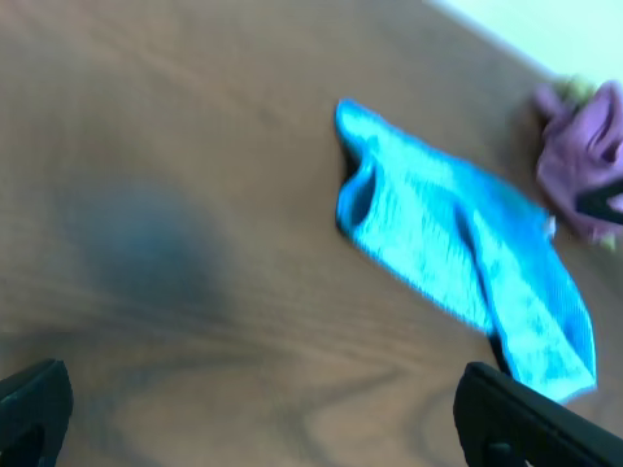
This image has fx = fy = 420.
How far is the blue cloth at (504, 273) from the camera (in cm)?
38.0
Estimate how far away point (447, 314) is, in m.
0.34
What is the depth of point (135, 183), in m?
0.25
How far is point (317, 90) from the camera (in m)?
0.38
